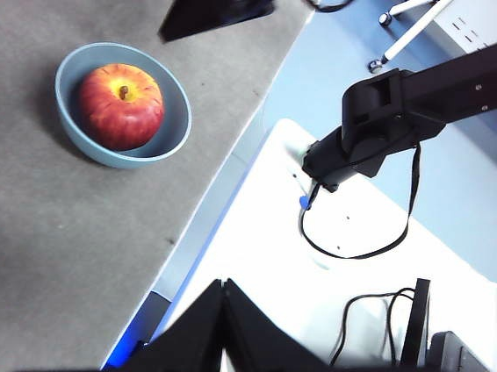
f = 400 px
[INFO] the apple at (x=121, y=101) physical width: 7.0 centimetres
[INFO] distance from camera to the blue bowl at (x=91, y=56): 36.3 centimetres
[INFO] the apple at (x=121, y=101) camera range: 34.1 centimetres
